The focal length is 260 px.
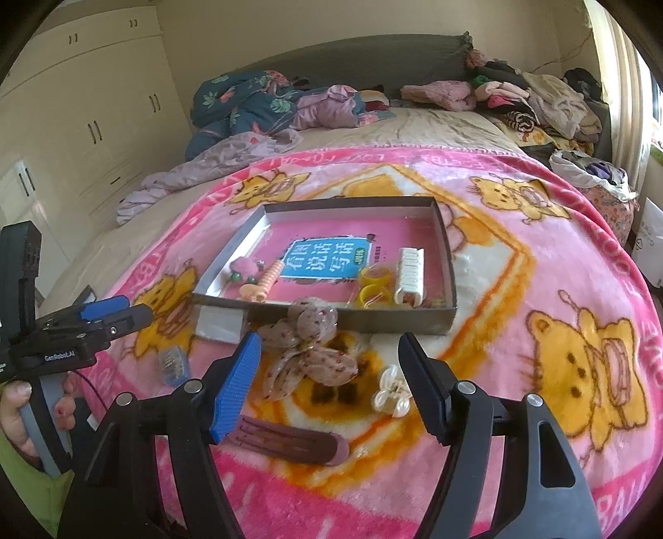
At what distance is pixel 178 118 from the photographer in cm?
211.2

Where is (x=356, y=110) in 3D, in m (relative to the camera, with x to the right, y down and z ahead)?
(0.130, -0.773, 1.029)

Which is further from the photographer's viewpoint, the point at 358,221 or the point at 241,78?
the point at 241,78

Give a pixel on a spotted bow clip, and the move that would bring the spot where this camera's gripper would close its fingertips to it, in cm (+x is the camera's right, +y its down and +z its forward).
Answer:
(311, 353), offset (-1.7, 3.4, 8.7)

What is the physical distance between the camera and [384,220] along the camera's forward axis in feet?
1.297

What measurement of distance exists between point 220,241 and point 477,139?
0.906 m

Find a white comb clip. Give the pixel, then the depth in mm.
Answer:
(410, 276), 243 mm

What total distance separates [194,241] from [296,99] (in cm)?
108.7

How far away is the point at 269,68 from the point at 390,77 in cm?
102.3

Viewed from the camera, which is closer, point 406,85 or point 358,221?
point 358,221

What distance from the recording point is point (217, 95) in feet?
3.575

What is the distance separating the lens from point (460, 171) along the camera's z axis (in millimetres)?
504

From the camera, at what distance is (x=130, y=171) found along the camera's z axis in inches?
67.29

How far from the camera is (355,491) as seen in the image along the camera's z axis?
14.5cm

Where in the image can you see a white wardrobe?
(83, 125)

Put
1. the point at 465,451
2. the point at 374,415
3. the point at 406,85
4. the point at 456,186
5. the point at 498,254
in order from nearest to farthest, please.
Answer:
the point at 465,451, the point at 374,415, the point at 498,254, the point at 456,186, the point at 406,85

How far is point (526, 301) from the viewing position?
227mm

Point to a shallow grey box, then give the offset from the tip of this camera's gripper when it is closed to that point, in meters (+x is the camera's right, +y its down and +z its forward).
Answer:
(450, 286), offset (0.124, -0.022, 0.113)

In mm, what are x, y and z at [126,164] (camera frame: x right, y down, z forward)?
(-1877, -1007, 1640)

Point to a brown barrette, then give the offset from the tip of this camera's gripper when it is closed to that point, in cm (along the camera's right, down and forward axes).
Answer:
(290, 442), offset (-3.4, 10.9, 5.3)

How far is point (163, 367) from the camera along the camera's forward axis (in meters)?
0.241

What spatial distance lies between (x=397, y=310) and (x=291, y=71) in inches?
86.46

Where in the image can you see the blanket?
(560, 290)
